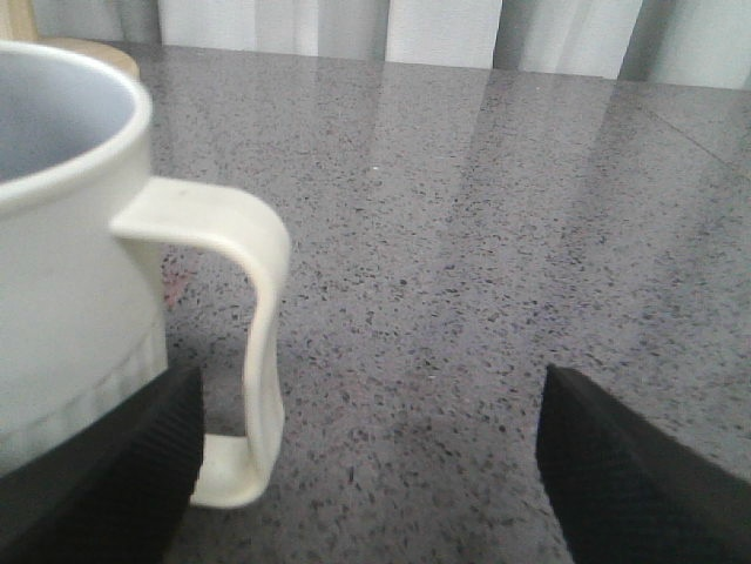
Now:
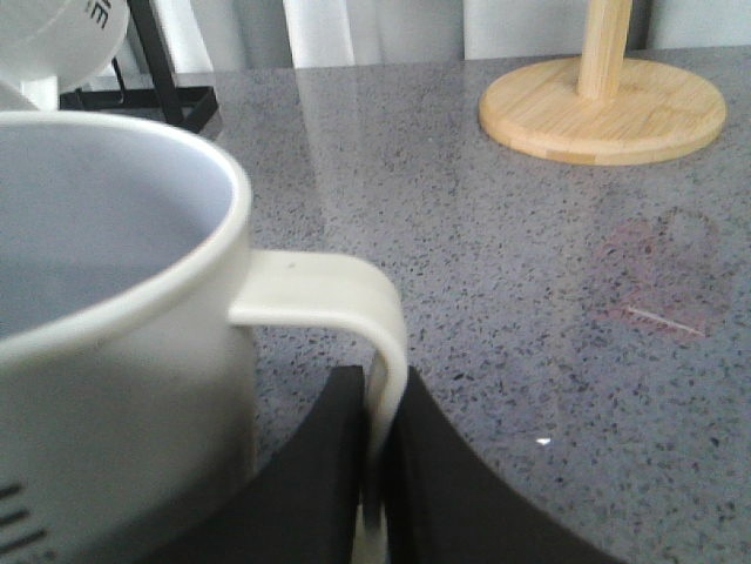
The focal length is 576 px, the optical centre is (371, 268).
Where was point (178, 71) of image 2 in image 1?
out of view
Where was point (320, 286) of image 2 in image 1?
moved
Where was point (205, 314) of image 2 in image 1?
moved
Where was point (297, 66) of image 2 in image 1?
out of view
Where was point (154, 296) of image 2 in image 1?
moved
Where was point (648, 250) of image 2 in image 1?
out of view
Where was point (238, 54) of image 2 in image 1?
out of view
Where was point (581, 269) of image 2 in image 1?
out of view
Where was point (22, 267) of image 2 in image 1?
out of view
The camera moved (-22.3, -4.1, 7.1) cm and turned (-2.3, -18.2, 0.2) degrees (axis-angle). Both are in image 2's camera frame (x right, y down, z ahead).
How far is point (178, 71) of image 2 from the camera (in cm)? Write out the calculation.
In image 1: out of view, so can't triangulate
Estimated depth ≈ 48.5 cm
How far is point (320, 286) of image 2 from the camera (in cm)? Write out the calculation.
In image 1: it moved, so can't triangulate
Estimated depth ≈ 8.7 cm
